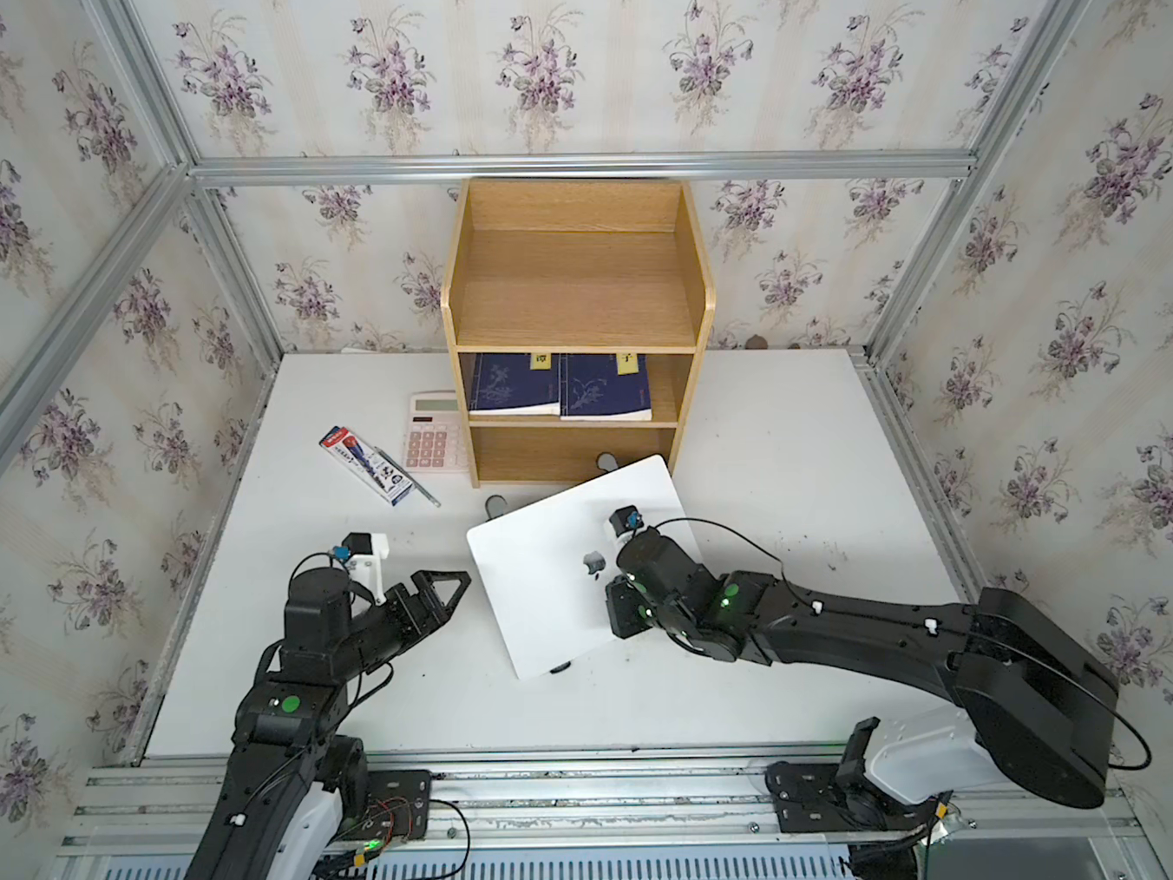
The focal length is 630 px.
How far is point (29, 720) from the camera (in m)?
0.689
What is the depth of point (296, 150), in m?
0.971
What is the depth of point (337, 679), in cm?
61.2
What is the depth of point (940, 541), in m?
0.994
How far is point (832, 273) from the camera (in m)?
1.156
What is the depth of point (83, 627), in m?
0.770
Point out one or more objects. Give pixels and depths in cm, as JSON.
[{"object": "aluminium frame profile", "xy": [188, 174], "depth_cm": 94.1}, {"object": "aluminium base rail", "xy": [505, 828], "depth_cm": 73.3}, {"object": "pink calculator", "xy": [435, 443], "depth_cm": 106.7}, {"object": "wooden shelf unit", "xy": [579, 311], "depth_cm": 83.5}, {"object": "black laptop stand", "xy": [495, 506], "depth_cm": 87.0}]
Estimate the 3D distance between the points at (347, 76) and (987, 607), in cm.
96.1
